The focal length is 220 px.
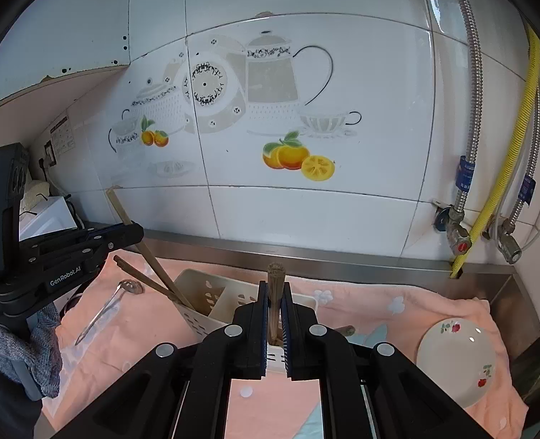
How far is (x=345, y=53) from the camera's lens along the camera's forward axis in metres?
0.197

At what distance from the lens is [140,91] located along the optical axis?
0.915ft

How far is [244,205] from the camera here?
356mm

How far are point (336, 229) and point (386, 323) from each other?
0.210 m

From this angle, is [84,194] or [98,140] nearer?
[98,140]

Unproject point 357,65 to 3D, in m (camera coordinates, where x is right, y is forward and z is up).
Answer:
(0.104, 0.201, 0.187)

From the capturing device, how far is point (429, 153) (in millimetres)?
229

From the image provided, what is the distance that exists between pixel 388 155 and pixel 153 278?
20.75 inches

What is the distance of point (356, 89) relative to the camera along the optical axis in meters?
0.220

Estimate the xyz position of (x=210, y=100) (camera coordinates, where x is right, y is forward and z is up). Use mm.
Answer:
(-83, 271, 169)

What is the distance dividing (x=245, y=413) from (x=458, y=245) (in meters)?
0.383

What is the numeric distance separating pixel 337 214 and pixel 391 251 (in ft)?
0.390

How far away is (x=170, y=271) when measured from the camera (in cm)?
44.1

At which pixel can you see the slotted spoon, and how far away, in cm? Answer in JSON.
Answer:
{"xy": [130, 286], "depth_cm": 41.7}

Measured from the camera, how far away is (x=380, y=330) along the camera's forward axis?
1.078 feet

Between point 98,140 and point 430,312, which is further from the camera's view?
point 98,140

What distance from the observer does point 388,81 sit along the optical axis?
20.0 cm

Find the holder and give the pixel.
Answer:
[215, 305]
